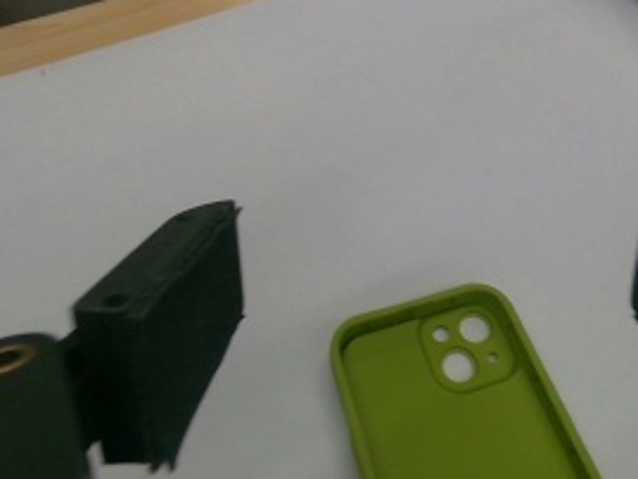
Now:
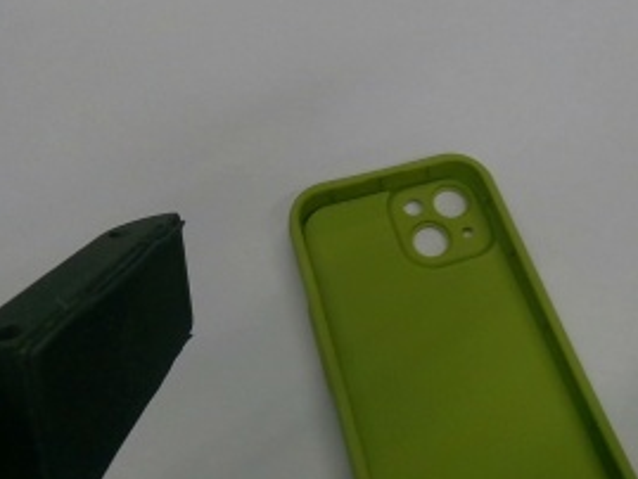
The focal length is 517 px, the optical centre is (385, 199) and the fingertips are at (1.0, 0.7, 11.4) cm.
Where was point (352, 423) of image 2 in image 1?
out of view
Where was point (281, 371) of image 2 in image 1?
out of view
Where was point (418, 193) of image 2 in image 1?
[445, 319]
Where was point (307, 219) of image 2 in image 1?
[345, 347]
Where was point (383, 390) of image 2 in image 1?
out of view
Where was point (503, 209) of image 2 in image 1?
[524, 334]
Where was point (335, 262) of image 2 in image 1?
[372, 389]
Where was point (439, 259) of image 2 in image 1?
[468, 385]
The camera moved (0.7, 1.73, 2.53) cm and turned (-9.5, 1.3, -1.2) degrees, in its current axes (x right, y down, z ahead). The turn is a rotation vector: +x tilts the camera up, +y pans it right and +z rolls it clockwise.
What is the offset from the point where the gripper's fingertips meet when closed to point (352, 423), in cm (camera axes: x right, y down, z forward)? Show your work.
Match in image 1: out of view, so can't triangulate
Depth by eye ≈ 15.1 cm
Right of the camera = (x − centre x) × depth ÷ focal length = (352 − 385) × 15.1 ÷ 517 = -1.0 cm
Down from the camera = (y − centre y) × depth ÷ focal length = (423 − 199) × 15.1 ÷ 517 = 6.5 cm
From the fingertips = (right, down, depth) − fingertips = (-1.0, 6.5, 15.1) − (1.0, 0.7, 11.4) = (-2.0, 5.8, 3.7) cm
Between the fingers? no
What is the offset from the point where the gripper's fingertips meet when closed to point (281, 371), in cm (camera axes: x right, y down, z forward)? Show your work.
Match in image 1: out of view, so can't triangulate
Depth by eye ≈ 16.4 cm
Right of the camera = (x − centre x) × depth ÷ focal length = (281 − 385) × 16.4 ÷ 517 = -3.3 cm
Down from the camera = (y − centre y) × depth ÷ focal length = (371 − 199) × 16.4 ÷ 517 = 5.5 cm
From the fingertips = (right, down, depth) − fingertips = (-3.3, 5.5, 16.4) − (1.0, 0.7, 11.4) = (-4.3, 4.8, 5.0) cm
Between the fingers? no
